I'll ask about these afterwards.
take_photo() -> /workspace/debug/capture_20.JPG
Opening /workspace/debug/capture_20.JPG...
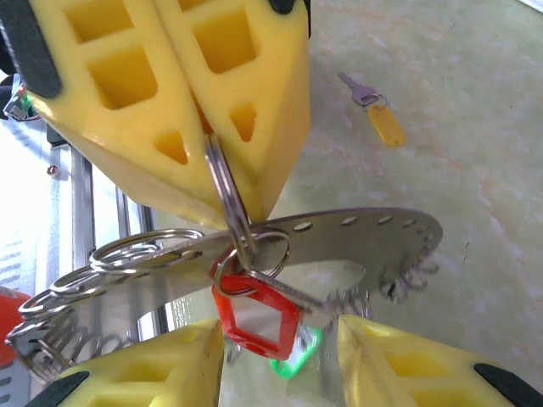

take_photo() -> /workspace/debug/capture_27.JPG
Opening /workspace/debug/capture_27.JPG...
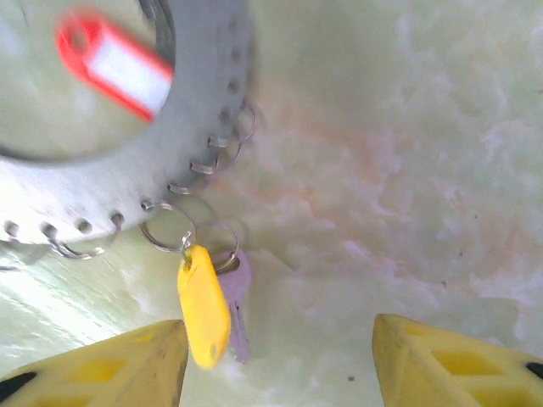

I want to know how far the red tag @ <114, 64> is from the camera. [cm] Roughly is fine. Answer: 12 cm
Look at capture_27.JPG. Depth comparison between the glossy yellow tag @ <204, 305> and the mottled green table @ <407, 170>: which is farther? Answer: The mottled green table
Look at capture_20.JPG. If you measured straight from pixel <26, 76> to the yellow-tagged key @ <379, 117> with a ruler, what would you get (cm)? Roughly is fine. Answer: 30 cm
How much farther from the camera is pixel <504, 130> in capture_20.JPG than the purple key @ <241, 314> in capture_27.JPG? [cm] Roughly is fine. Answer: 15 cm
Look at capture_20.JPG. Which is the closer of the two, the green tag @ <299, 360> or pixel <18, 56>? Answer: Pixel <18, 56>
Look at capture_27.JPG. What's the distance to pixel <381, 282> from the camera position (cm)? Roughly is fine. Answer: 17 cm
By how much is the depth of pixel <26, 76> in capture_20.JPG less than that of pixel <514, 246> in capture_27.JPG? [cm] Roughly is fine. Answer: 14 cm
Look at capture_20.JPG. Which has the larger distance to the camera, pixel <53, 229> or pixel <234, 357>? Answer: Pixel <53, 229>
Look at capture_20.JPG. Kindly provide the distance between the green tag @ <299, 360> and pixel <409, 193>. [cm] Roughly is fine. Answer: 16 cm
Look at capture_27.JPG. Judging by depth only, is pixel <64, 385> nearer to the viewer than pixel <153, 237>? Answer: Yes
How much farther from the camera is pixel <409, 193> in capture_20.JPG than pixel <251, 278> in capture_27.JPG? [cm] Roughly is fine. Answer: 13 cm
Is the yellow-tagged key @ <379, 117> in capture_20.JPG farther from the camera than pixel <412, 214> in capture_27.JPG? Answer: Yes
